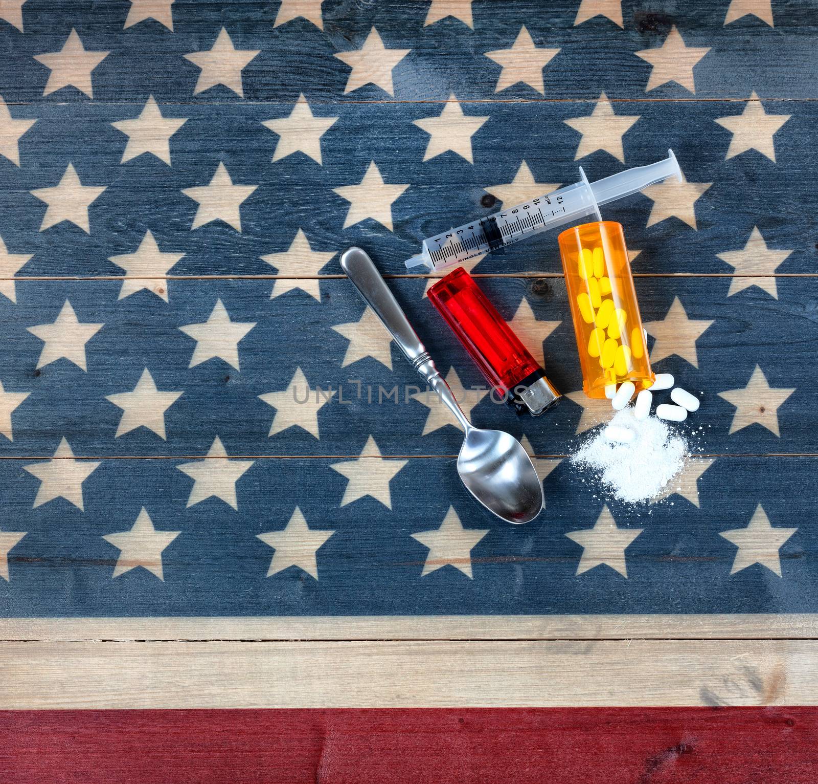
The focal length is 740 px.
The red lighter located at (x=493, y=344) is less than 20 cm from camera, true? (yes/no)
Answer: no
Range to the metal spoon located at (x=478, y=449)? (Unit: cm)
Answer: Its depth is about 36.4 cm.
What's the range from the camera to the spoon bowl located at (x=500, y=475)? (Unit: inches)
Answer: 14.3 in, roughly.
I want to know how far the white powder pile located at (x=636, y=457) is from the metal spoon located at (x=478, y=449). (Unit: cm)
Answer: Looks like 7.9 cm.
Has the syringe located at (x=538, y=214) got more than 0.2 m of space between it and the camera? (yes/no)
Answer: yes
